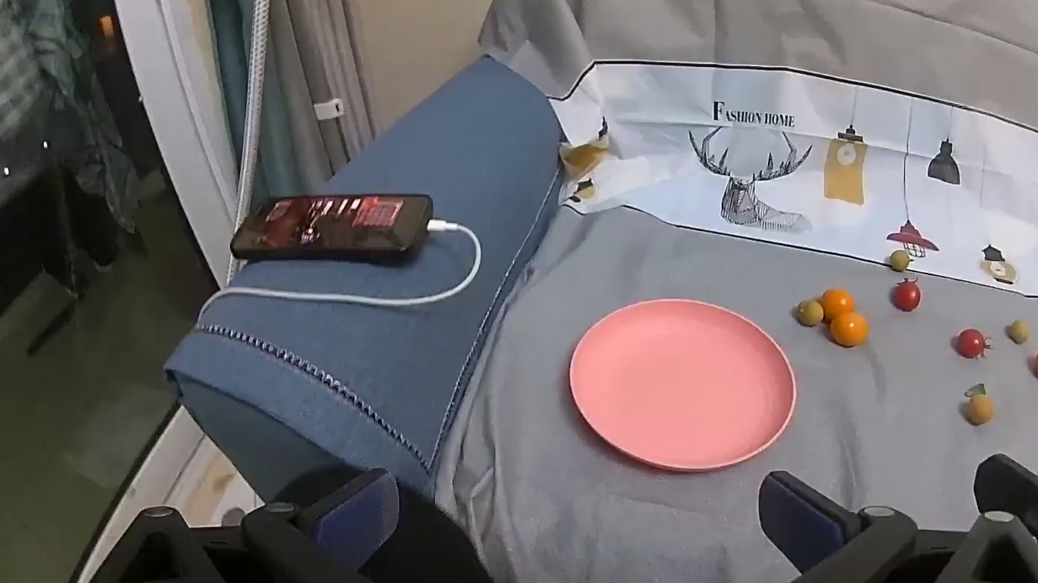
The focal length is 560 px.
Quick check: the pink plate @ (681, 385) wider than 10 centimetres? Yes
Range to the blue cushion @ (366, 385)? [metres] ~0.340 metres
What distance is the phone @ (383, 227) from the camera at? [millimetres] ~399 millimetres
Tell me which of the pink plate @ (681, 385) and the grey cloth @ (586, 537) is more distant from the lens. The pink plate
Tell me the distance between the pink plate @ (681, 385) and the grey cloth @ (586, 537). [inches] ~6.7 inches
